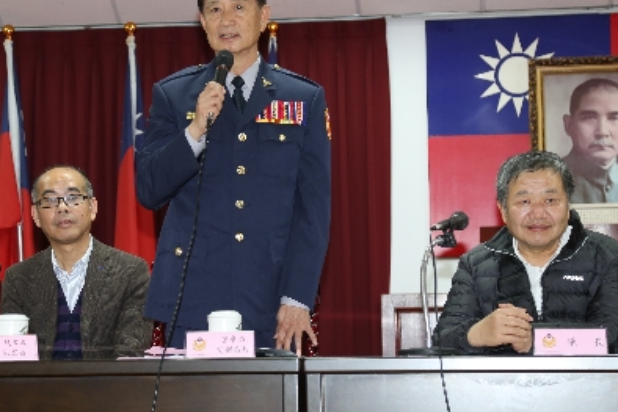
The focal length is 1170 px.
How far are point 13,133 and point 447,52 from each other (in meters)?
2.01

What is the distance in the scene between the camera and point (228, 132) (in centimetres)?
258

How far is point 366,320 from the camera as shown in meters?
5.23

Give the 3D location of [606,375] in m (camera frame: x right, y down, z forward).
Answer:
(0.50, 0.28, 2.01)

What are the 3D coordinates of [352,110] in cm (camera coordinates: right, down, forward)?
(19, -43, 531)

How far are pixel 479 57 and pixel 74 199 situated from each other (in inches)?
93.3

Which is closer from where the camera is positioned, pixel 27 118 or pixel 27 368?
pixel 27 368

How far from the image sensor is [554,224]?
108 inches

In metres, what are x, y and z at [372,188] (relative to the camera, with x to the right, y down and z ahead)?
(0.28, -0.08, 5.25)

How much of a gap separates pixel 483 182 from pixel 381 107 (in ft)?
1.86

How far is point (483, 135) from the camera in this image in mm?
5292

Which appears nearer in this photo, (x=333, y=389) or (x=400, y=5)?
(x=333, y=389)

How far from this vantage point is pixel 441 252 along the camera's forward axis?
5.20 m

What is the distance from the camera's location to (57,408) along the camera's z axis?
2037 millimetres

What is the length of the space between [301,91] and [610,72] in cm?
291

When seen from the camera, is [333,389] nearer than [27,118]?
Yes

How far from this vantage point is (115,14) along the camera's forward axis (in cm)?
538

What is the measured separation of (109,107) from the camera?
213 inches

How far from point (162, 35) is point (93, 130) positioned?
0.55 m

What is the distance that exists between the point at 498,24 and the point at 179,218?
10.3 feet

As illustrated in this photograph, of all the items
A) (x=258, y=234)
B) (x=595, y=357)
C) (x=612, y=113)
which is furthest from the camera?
(x=612, y=113)

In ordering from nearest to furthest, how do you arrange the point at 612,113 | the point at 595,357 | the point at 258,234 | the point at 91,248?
the point at 595,357
the point at 258,234
the point at 91,248
the point at 612,113

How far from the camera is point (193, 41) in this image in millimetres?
5412
